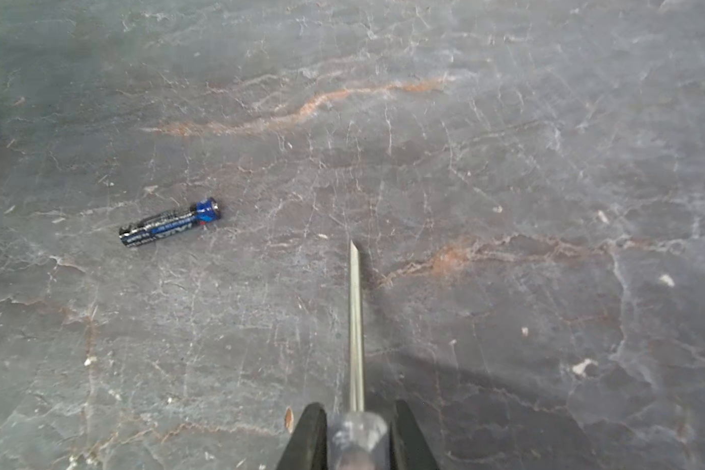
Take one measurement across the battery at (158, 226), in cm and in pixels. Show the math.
Actual size ~ 4.5 cm
Edge pixels: (120, 239), (218, 206)
Size in the image = sqrt((218 - 120)**2 + (239 - 206)**2) = 103 px
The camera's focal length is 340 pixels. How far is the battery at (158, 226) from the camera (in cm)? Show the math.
Depth = focal length * actual size / size in the image = 340 * 4.5 / 103 = 14.9 cm
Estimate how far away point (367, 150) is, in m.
0.172
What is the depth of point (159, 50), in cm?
23.5
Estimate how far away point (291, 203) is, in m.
0.161
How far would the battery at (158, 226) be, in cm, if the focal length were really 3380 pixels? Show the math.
Depth = focal length * actual size / size in the image = 3380 * 4.5 / 103 = 147.7 cm
